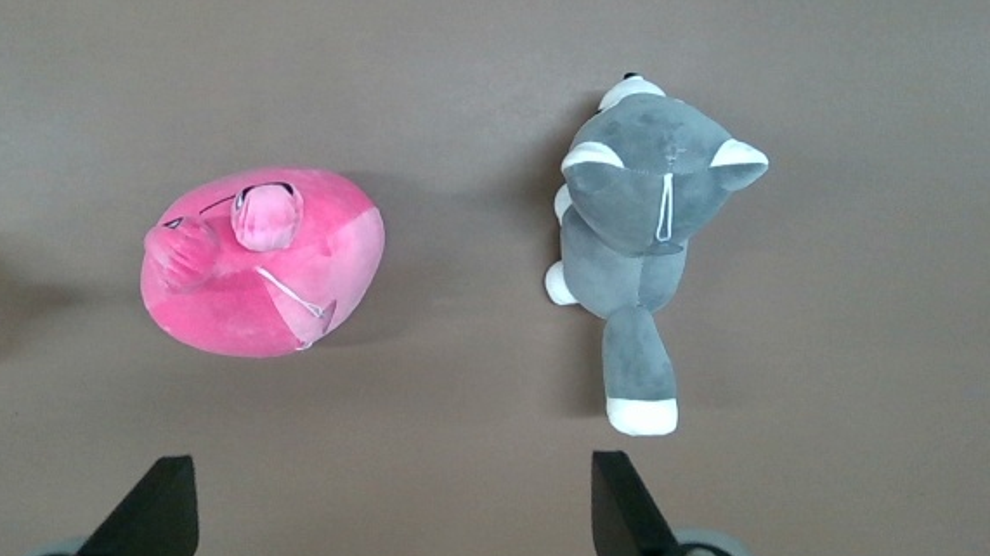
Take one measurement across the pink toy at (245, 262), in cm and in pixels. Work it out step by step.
Physical size ~ 17.1 cm
Edges: (144, 262), (378, 262)
Size in the image = 378 - 144 = 234 px
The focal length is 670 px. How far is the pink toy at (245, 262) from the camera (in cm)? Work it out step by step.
Distance from the camera = focal length * physical size / size in the image = 670 * 17.1 / 234 = 49.0 cm
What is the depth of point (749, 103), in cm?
59.9
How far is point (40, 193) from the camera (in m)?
0.602
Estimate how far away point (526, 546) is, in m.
0.627
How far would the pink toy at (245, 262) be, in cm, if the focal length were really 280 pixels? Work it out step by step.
Distance from the camera = focal length * physical size / size in the image = 280 * 17.1 / 234 = 20.5 cm
